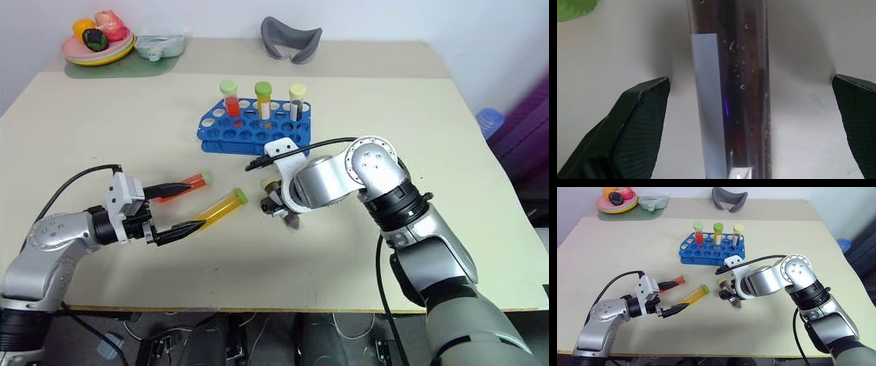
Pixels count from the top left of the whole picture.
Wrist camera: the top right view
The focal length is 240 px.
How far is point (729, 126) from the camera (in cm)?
8.5
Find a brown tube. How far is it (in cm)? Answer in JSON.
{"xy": [729, 90], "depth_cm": 8.1}
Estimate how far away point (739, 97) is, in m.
0.082
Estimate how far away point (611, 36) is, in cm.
10.6
